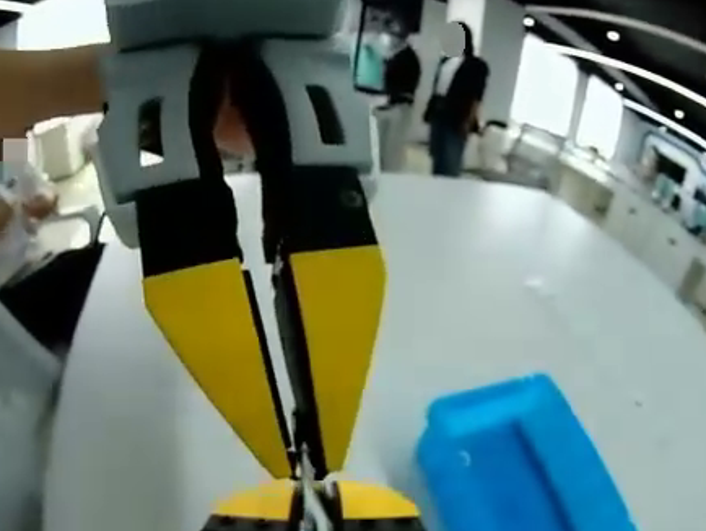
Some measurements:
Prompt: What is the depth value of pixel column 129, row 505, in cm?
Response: Around 15.0 centimeters.

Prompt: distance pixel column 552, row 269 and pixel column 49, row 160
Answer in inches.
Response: Around 163.1 inches.

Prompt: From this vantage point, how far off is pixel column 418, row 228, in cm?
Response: Around 56.0 centimeters.

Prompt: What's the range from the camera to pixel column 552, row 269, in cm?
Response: Around 53.6 centimeters.

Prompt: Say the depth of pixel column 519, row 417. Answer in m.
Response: Around 0.252 meters.

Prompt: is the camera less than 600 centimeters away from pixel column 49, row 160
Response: Yes.

